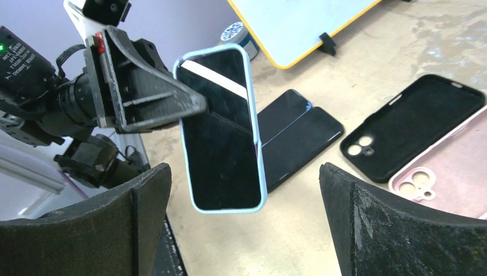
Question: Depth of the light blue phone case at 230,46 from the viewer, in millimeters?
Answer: Roughly 216 mm.

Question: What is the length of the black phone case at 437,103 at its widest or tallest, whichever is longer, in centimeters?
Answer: Roughly 15.2 cm.

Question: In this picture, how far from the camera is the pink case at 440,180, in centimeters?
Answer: Roughly 24.8 cm.

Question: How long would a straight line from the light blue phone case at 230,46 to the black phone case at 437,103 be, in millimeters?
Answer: Roughly 251 mm.

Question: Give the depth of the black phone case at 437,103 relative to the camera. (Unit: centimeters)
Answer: Roughly 29.0 cm.

